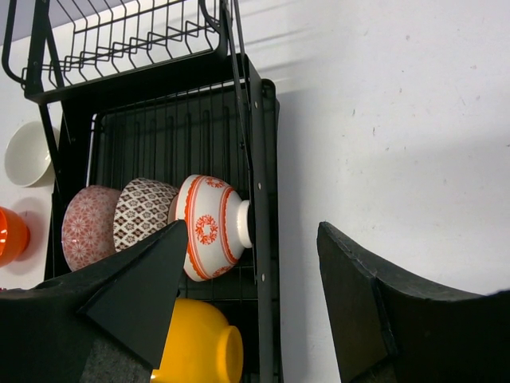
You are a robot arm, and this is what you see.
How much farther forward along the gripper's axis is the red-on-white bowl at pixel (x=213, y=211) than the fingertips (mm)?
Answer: 92 millimeters more.
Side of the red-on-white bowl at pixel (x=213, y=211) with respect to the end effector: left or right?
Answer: The red-on-white bowl at pixel (x=213, y=211)? left.
